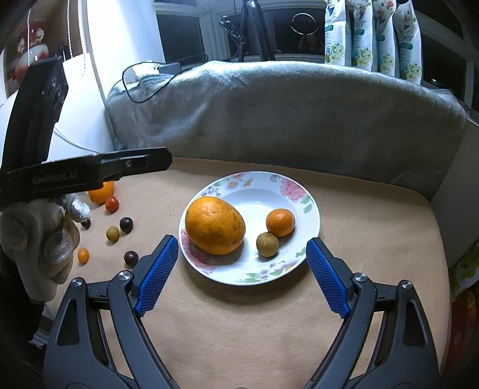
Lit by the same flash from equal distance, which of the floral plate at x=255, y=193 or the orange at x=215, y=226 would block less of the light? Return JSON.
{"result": "the orange"}
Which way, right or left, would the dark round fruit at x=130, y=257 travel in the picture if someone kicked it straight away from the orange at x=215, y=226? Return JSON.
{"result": "left"}
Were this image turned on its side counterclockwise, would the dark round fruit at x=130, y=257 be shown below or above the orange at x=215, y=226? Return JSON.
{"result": "below"}
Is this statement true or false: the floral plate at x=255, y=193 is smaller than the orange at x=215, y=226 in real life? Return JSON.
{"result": "false"}
